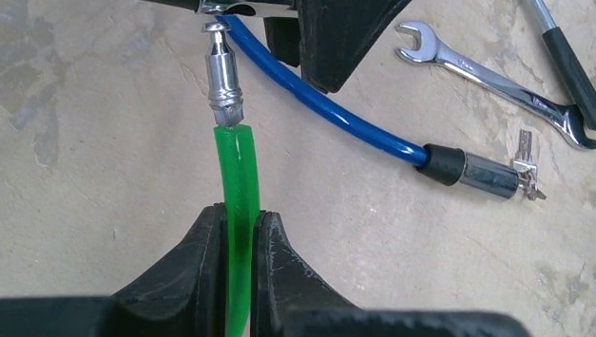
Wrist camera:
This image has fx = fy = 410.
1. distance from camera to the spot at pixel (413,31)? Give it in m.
0.294 m
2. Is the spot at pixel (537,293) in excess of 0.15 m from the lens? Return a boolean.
true
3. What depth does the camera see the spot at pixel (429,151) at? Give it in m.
0.259 m
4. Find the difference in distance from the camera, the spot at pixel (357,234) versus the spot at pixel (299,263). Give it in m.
0.162 m
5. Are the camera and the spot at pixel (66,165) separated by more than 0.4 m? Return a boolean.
false
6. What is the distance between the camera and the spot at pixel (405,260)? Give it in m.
0.262 m
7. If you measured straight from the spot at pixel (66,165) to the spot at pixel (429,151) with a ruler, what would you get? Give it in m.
0.215 m
